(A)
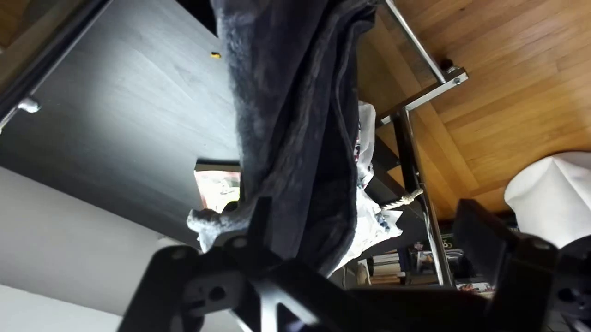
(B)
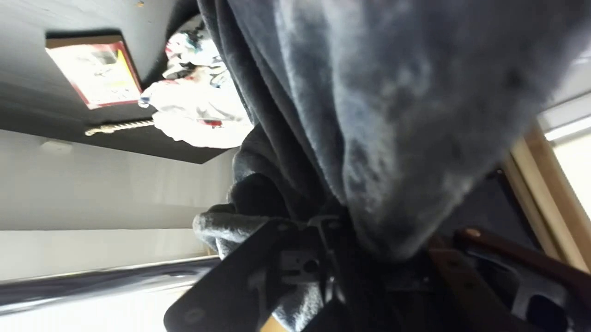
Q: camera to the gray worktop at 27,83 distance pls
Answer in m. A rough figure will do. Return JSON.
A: {"estimate_m": 0.58}
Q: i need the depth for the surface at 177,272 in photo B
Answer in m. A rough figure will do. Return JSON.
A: {"estimate_m": 1.04}
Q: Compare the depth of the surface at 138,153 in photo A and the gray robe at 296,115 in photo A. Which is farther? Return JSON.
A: {"estimate": "surface at 138,153 in photo A"}
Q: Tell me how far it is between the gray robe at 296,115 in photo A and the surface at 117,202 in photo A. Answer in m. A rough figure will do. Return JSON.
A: {"estimate_m": 0.65}
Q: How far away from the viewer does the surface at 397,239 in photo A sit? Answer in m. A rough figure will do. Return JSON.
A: {"estimate_m": 0.83}
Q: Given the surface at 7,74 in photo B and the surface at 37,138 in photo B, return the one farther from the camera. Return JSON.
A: {"estimate": "surface at 37,138 in photo B"}
